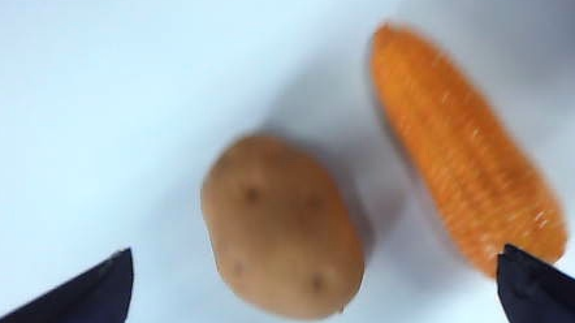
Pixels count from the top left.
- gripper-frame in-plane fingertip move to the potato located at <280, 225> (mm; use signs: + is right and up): (-15, -45)
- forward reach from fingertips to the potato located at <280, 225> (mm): 105
